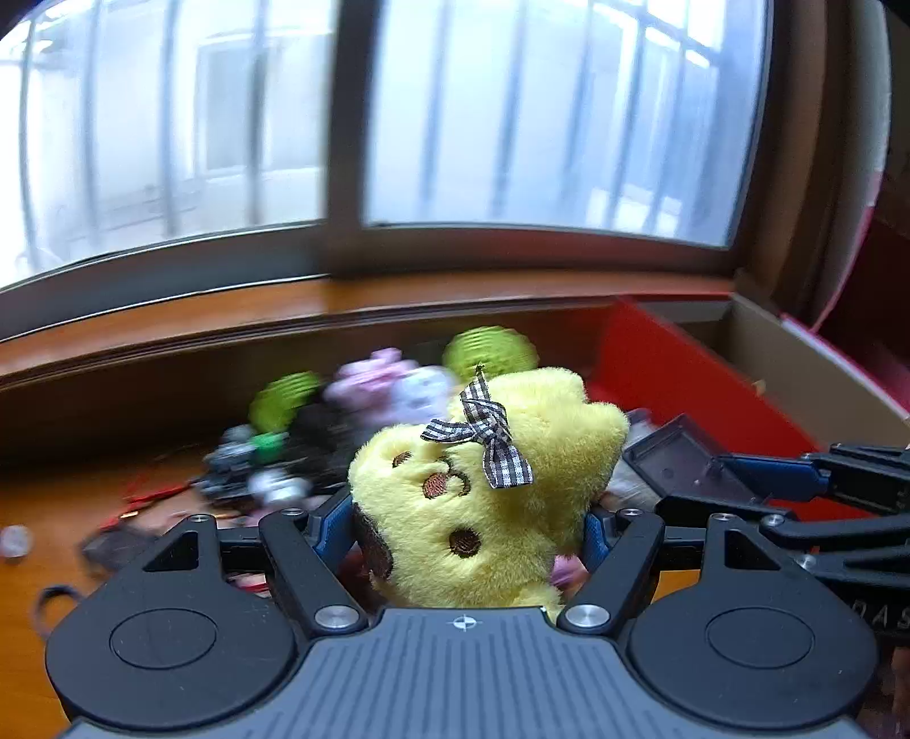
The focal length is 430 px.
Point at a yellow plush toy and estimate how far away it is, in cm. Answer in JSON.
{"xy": [489, 489], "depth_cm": 11.1}
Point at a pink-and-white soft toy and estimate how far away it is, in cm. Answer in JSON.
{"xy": [393, 383], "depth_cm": 29.9}
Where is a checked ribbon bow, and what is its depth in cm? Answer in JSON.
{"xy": [484, 441], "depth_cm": 11.7}
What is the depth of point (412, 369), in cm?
31.4
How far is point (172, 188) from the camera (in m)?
0.403
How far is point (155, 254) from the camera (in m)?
0.357
